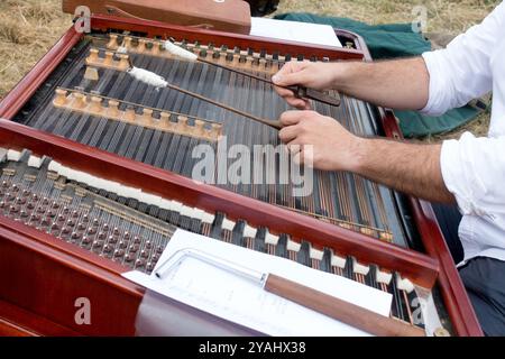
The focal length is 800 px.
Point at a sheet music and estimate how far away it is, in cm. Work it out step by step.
Position in the image: (251, 295)
Opposite edges: (126, 273), (386, 313)
Size in pixels = sqrt((386 - 126)**2 + (313 - 273)**2) = 263 px
Physical size ~ 29.0 cm
Distance = focal length * physical size / size in pixels = 800 * 29.0 / 263 = 88.2 cm
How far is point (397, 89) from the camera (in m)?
1.246
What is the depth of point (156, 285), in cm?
85.7
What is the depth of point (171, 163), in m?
1.033
